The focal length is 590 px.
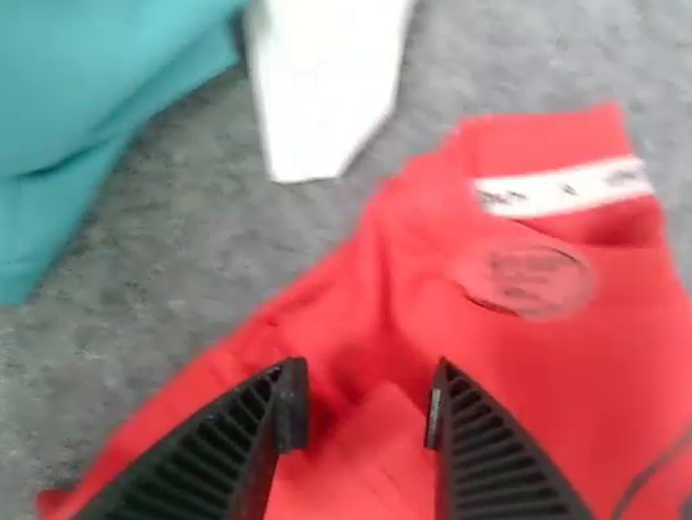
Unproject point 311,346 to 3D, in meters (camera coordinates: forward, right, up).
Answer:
(0.154, -0.009, -0.022)

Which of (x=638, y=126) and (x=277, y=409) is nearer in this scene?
(x=277, y=409)

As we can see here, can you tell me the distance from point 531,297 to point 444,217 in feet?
0.105

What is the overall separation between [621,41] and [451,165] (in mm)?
61

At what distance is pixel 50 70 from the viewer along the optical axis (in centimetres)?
12.3

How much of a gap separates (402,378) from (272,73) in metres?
0.084

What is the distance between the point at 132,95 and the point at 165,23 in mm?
17

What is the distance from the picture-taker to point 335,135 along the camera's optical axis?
0.505 feet

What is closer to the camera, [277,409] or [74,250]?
[277,409]

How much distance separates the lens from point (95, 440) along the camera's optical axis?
6.73 inches

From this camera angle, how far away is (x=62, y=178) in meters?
0.144

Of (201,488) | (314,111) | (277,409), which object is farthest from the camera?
(314,111)

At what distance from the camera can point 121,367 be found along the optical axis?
168 mm

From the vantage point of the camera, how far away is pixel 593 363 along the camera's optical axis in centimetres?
15.9

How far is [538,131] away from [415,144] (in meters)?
0.033

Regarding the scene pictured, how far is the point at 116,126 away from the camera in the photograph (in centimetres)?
13.9

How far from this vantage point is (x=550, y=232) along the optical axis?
157mm

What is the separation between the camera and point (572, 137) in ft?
0.532

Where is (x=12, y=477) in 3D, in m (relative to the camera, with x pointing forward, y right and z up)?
(0.170, -0.096, -0.062)

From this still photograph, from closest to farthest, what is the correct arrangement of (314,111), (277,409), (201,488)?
(201,488), (277,409), (314,111)

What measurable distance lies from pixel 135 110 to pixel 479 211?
8.8 cm

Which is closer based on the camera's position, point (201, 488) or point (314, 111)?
point (201, 488)

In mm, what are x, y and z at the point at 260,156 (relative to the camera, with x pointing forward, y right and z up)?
(163, -23, 28)
